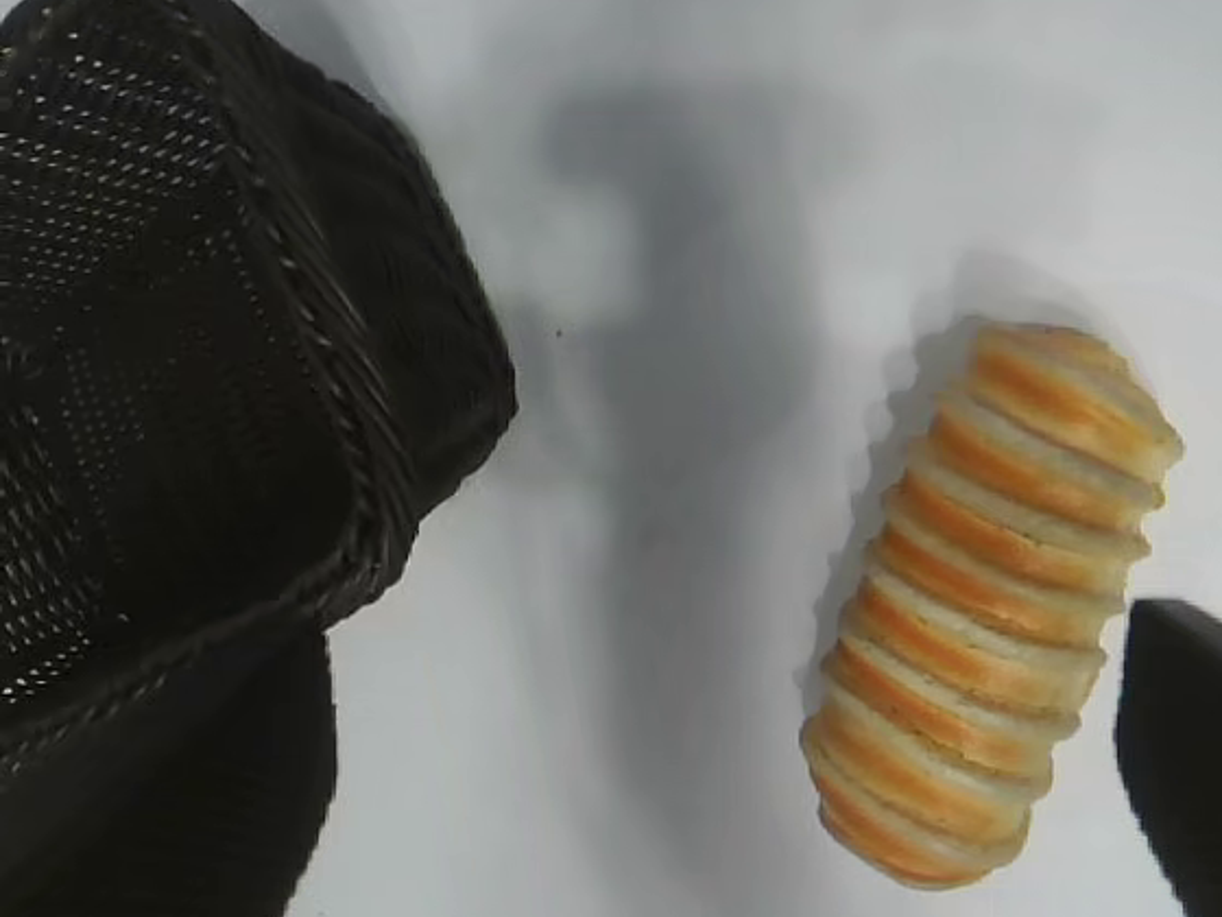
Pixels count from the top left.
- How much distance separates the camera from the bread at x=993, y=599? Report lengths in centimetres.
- The camera is separated from the bread at x=993, y=599 by 25.6 centimetres.
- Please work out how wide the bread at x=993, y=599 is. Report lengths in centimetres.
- To fit around the bread at x=993, y=599, the fingers should spread 6.1 centimetres.
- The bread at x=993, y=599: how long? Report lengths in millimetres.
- The estimate for the length of the bread at x=993, y=599 is 138 millimetres.
